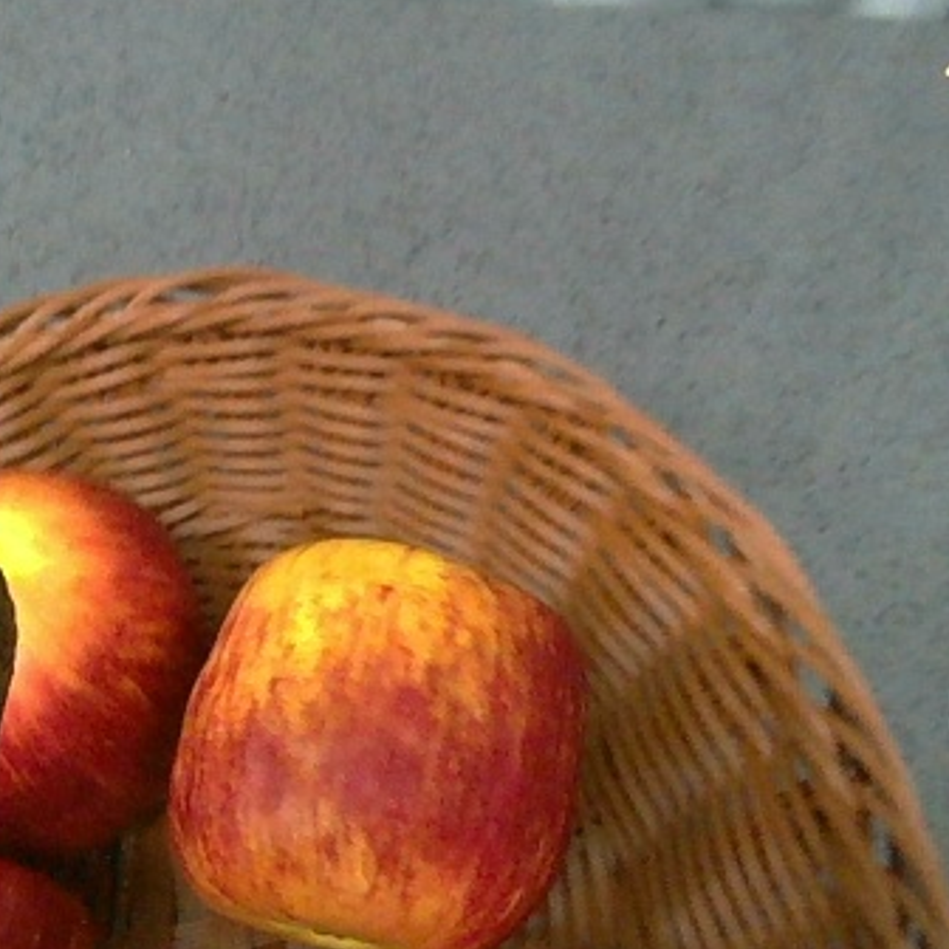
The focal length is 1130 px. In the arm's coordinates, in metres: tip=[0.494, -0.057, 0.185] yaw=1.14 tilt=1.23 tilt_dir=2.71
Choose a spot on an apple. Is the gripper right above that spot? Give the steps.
Apple: pixel (382, 738)
Where the gripper would land: (410, 868)
Gap right in the picture ~ -0.004 m
Gap up in the picture ~ 0.018 m
Picture right, in the arm's axes = (cos(yaw), sin(yaw)) = (cos(1.14), sin(1.14)) = (0.418, 0.909)
Picture up, in the arm's axes = (-sin(yaw), cos(yaw)) = (-0.909, 0.418)
Move = gap right * picture right + gap up * picture up = -0.004 * (0.418, 0.909) + 0.018 * (-0.909, 0.418) = (-0.018, 0.004) m
Goal = tip + move = (0.494, -0.057) + (-0.018, 0.004) = (0.476, -0.053) m
Length of the move = sqrt((-0.018)**2 + 0.004**2) = 0.018 m
Lined up (within 0.02 m)? 0.018 < 0.02, so yes
